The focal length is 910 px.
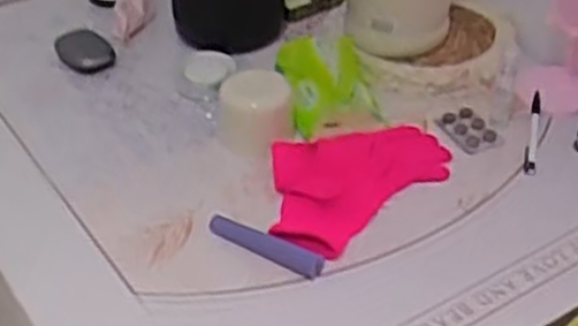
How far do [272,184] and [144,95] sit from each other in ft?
0.803

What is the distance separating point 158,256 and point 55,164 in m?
0.189

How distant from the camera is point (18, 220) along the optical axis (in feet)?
2.967

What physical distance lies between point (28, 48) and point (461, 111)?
0.566m

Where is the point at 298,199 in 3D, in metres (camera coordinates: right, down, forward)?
(0.010, 0.037, 0.920)

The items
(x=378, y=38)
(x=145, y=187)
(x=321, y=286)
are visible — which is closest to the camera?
(x=321, y=286)

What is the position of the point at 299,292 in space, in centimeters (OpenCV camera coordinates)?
(1.1, 12.3, 86.0)

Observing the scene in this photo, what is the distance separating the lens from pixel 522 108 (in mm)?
1043

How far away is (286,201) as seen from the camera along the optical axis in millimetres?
922

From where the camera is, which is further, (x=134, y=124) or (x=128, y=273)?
(x=134, y=124)

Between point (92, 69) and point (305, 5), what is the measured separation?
310mm

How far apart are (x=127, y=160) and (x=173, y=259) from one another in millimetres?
173

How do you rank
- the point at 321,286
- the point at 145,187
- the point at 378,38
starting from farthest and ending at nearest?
the point at 378,38 → the point at 145,187 → the point at 321,286

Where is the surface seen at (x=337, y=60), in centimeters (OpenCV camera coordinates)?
(5.7, -11.8, 106.2)

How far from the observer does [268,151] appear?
1.004 meters

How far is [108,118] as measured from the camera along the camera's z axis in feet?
3.528

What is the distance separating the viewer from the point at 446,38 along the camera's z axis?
45.18 inches

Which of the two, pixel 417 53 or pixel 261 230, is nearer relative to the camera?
pixel 261 230

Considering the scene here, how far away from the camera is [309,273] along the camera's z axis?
86.8 cm

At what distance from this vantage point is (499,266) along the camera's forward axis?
87.9cm

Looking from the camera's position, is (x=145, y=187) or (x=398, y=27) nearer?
(x=145, y=187)

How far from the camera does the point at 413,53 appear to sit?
3.667ft

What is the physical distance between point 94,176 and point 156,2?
36.6cm
